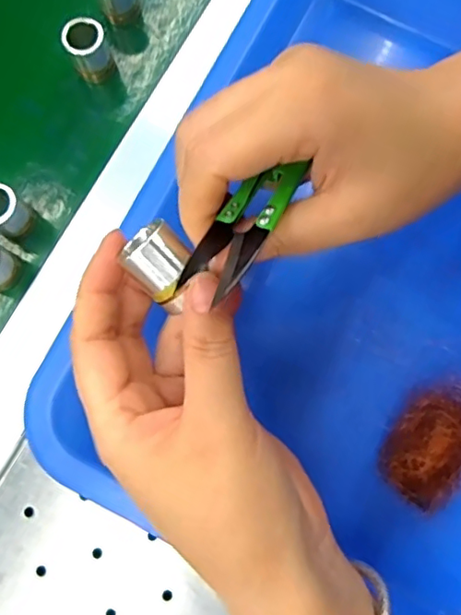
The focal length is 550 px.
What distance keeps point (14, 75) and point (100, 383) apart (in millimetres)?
234

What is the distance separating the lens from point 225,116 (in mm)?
177

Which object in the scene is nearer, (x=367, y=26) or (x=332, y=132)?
(x=332, y=132)

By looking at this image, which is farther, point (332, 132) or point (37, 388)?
point (37, 388)

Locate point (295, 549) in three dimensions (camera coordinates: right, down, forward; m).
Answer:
(0.021, 0.078, 0.186)

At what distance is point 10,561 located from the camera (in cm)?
28.1

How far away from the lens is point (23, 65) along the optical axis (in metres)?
0.335

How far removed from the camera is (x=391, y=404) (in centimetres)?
29.0

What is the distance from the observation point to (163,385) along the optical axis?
0.743 feet

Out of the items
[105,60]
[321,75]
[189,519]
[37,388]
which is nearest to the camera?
[321,75]

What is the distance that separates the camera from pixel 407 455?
25.5 cm

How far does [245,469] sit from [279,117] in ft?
0.370

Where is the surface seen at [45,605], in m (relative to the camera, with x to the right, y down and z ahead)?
(-0.088, 0.142, 0.279)

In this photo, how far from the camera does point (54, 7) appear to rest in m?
0.342

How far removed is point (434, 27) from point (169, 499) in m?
0.289

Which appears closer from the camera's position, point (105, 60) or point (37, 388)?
point (37, 388)

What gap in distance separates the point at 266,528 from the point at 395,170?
12.3 cm

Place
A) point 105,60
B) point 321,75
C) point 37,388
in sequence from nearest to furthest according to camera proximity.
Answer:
point 321,75
point 37,388
point 105,60

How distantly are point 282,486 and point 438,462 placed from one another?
0.094 m

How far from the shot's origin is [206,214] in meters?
0.188

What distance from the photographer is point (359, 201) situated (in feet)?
0.612

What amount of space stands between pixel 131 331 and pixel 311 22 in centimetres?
23.2

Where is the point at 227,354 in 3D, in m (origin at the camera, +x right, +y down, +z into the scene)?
(-0.001, 0.016, 0.192)
